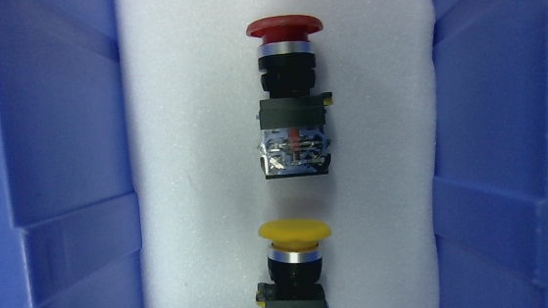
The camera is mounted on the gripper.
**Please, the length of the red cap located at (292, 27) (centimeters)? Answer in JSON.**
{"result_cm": 3.7}

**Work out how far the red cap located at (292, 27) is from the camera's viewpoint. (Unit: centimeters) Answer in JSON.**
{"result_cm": 21.6}

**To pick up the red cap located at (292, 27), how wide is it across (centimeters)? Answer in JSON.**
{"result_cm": 1.1}

